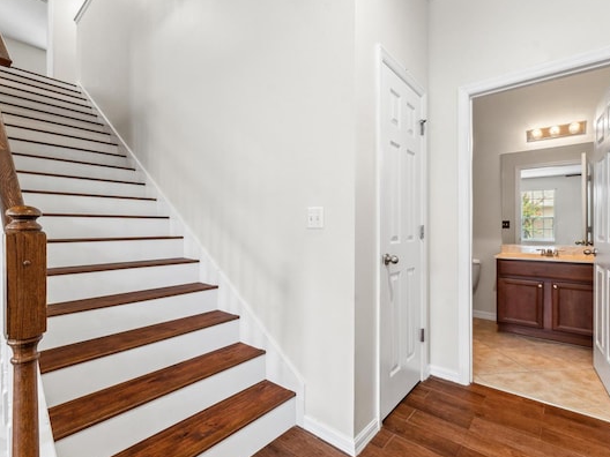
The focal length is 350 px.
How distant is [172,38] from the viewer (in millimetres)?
2868

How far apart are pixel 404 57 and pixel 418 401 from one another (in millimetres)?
2164

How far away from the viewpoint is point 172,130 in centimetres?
292

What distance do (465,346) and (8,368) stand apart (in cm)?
244

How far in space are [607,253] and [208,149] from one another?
2779mm

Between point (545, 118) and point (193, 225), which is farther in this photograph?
point (545, 118)

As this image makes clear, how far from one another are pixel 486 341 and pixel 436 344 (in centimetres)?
110

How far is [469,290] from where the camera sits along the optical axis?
93.8 inches

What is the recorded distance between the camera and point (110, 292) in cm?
213

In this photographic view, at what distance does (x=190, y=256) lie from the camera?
271 centimetres

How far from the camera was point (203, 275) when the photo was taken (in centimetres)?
255

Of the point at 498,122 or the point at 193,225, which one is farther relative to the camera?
the point at 498,122

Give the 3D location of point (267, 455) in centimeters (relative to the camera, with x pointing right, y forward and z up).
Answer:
(-18, 169, -109)

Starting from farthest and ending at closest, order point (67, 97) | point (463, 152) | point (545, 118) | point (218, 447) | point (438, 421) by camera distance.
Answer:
point (67, 97) → point (545, 118) → point (463, 152) → point (438, 421) → point (218, 447)

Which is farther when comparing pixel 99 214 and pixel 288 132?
pixel 99 214

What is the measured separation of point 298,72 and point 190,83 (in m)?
1.20

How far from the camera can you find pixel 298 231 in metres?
1.93

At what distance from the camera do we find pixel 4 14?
235 inches

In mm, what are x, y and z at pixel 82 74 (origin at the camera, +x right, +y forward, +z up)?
(-3024, 4750, 2103)

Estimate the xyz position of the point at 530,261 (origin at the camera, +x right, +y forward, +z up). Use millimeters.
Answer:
(2185, 3308, -316)

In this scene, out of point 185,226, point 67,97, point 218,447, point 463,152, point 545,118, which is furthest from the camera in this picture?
point 67,97

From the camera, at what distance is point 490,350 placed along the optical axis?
303 centimetres

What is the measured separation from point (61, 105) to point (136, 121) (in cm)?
143
